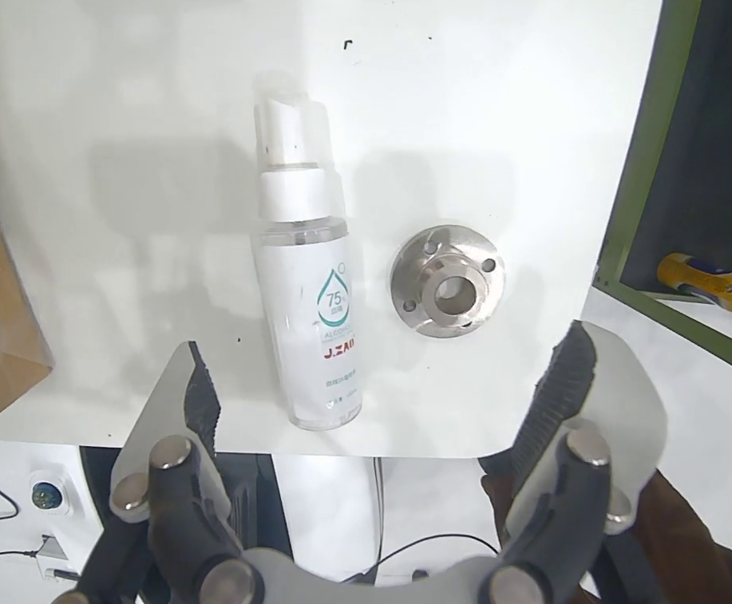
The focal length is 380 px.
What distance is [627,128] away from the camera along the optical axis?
168 mm

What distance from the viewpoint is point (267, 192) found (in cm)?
15.6

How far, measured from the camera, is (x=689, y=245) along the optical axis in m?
0.706

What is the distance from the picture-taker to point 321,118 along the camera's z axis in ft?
0.556

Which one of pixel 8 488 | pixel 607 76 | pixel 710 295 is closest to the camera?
pixel 607 76

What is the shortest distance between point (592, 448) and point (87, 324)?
0.233 metres

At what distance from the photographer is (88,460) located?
56.4 cm

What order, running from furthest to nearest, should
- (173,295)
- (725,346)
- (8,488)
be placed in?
(8,488) → (725,346) → (173,295)

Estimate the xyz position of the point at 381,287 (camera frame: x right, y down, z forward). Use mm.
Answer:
(6, -6, 194)

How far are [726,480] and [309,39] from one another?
59.59 inches

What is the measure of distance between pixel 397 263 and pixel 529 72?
99 mm

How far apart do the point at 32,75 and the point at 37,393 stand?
166mm

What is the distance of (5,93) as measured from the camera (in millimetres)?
165

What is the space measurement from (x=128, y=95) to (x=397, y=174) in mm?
117

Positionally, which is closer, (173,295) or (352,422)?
(173,295)

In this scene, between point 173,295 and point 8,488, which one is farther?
point 8,488

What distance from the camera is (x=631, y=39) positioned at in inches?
6.17

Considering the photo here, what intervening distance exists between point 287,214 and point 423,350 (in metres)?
0.100

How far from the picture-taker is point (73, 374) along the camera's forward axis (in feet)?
0.697

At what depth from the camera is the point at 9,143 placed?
0.172 metres

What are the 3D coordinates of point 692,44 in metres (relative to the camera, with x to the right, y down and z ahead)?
(0.527, -0.421, 0.592)

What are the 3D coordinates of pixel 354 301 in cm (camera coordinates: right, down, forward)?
(-0.8, 0.1, 19.7)

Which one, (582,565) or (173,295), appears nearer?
(582,565)
